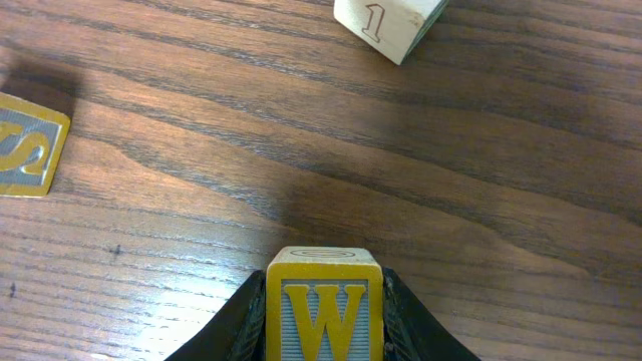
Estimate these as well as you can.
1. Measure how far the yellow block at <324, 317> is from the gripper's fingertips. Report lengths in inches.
0.6
